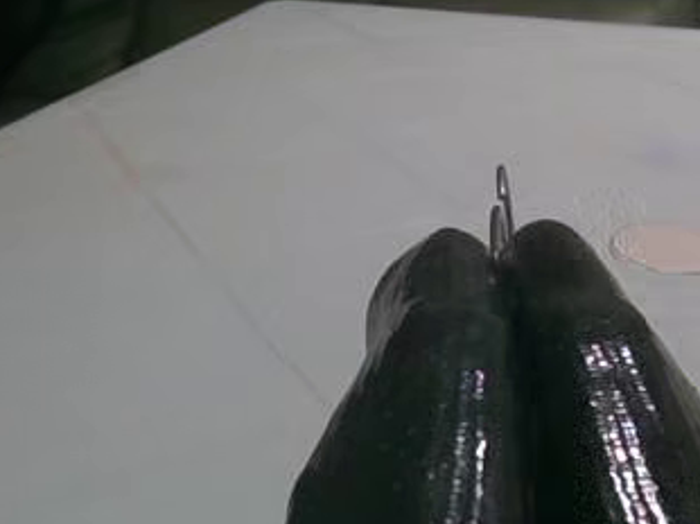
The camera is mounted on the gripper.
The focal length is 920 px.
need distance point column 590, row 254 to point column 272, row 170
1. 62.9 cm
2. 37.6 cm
2. 37.6 cm
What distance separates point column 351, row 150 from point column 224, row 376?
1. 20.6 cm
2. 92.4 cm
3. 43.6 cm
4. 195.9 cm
1. 20.6 cm
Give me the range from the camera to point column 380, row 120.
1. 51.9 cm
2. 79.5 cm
1. 51.9 cm
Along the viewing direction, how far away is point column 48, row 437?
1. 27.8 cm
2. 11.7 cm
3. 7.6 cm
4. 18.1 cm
1. 27.8 cm
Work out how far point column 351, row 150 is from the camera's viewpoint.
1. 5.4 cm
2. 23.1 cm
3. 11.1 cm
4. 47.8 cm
4. 47.8 cm
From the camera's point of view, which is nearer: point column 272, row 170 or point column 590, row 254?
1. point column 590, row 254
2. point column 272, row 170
1. point column 590, row 254
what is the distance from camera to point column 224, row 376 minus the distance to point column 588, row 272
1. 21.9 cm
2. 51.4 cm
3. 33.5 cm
1. 21.9 cm
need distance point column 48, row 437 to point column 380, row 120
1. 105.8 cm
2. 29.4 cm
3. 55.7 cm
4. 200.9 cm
2. 29.4 cm
